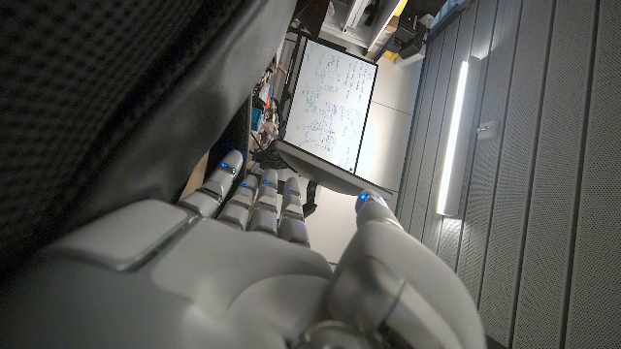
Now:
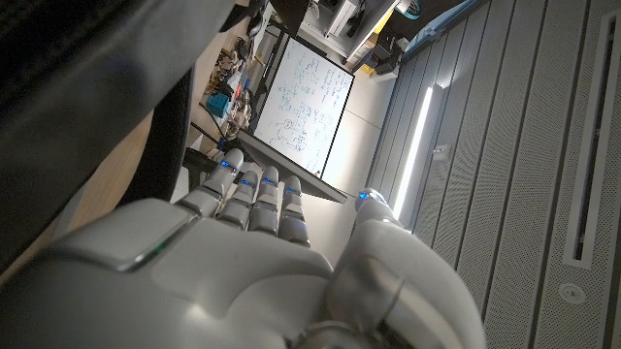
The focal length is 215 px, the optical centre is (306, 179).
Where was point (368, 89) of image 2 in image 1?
[393, 76]
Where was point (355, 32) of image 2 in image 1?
[373, 20]
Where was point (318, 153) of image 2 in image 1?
[348, 150]
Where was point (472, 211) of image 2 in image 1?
[534, 192]
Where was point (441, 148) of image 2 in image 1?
[487, 126]
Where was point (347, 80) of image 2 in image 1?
[371, 71]
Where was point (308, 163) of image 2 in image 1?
[339, 161]
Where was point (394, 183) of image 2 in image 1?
[434, 171]
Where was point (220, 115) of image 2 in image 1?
[255, 129]
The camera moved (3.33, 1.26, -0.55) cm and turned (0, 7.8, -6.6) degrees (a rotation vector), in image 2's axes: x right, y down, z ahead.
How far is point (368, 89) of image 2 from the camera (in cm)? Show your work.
Same point in image 1: (393, 76)
Lens distortion: small, but non-square pixels can throw off triangulation
Depth by eye ≈ 269.9 cm
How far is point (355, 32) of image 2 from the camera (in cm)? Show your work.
Same point in image 1: (373, 20)
Lens distortion: small, but non-square pixels can throw off triangulation
Depth by eye ≈ 237.9 cm
